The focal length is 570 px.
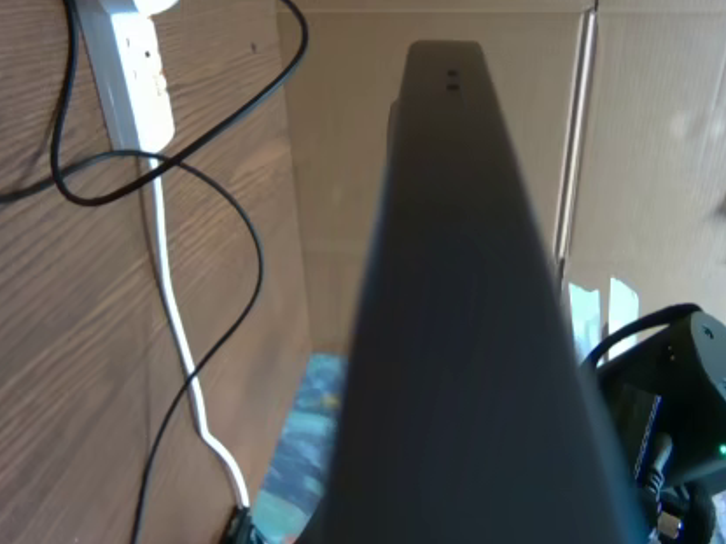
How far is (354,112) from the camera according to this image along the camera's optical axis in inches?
34.63

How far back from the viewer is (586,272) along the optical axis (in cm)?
95.8

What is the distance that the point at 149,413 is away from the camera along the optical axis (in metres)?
0.508

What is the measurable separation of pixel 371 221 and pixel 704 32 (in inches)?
22.28

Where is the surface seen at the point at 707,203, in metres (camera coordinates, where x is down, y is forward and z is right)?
(-0.109, 0.865, 0.552)

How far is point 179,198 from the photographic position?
550 millimetres

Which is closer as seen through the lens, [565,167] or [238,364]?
[238,364]

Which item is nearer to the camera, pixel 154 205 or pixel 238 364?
pixel 154 205

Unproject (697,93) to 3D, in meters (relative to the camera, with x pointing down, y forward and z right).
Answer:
(-0.262, 0.788, 0.490)

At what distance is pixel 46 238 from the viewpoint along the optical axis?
375 mm

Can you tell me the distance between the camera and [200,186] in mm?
591

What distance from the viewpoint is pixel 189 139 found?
0.568 m

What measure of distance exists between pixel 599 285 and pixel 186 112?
735 mm

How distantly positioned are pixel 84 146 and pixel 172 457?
298 millimetres

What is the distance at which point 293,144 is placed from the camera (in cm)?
91.7

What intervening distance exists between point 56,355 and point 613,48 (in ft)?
2.546

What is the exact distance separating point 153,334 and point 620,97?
0.710 m

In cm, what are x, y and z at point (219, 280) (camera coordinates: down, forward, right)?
(0.9, 64.8, -15.8)

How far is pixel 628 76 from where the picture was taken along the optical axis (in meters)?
0.792

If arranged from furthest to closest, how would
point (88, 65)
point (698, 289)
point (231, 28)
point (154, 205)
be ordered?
point (698, 289) → point (231, 28) → point (154, 205) → point (88, 65)

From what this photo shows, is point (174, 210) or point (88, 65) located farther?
point (174, 210)

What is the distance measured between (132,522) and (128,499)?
2.3 cm

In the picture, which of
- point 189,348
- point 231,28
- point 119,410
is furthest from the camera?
point 231,28
